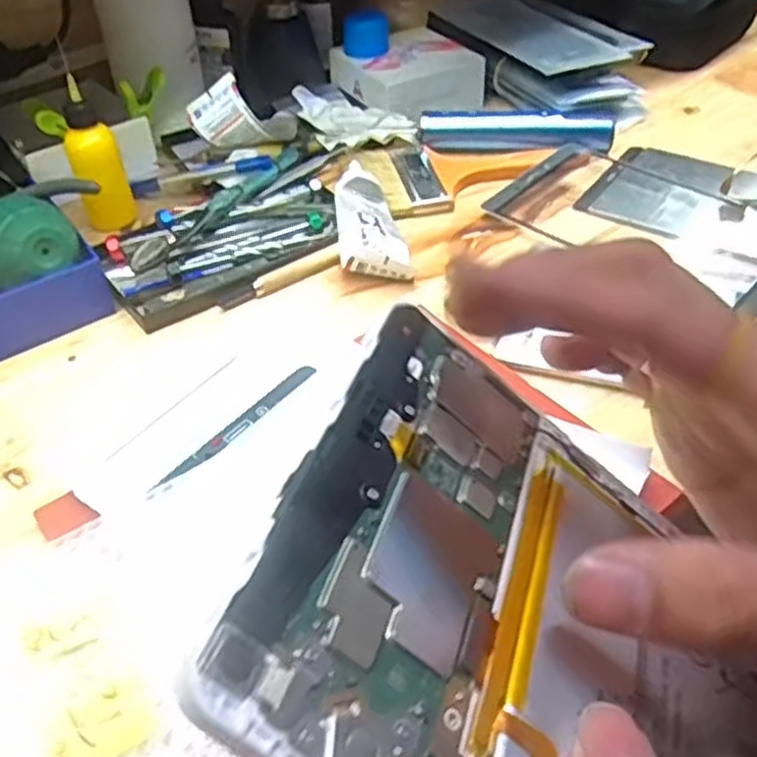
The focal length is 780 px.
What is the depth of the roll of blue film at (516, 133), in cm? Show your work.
Edge pixels: (418, 131), (615, 131)
Real size ≈ 15.9 cm
Size in the image = 615 - 418 = 197 px
Distance = focal length · real size / size in the image = 780 · 15.9 / 197 = 63.0 cm
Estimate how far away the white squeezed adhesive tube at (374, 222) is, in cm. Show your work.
Edge pixels: (353, 160), (382, 278)
Real size ≈ 8.3 cm
Size in the image = √((382 - 353)² + (278 - 160)²) = 122 px
Distance = focal length · real size / size in the image = 780 · 8.3 / 122 = 53.1 cm
